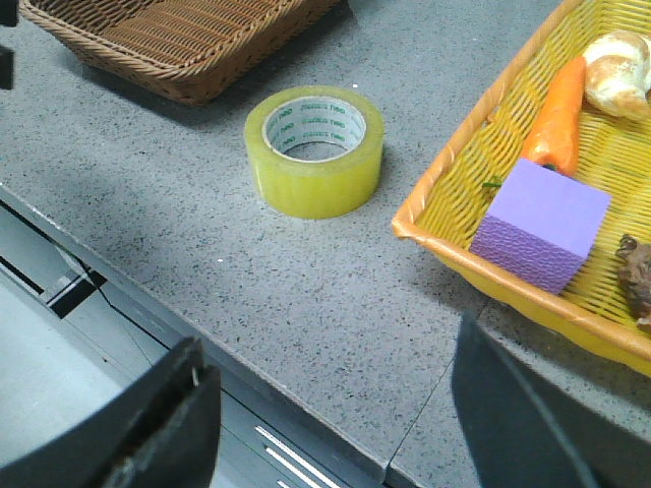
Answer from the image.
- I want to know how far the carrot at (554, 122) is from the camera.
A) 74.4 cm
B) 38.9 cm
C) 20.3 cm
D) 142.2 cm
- B)
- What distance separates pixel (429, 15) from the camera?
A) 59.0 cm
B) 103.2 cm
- A)
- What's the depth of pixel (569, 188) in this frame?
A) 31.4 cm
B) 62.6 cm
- A)
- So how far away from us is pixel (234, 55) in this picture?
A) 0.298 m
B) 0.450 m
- B)
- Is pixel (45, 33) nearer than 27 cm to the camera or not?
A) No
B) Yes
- A)
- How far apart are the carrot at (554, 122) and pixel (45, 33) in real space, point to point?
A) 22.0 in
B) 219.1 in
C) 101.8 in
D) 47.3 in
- A)
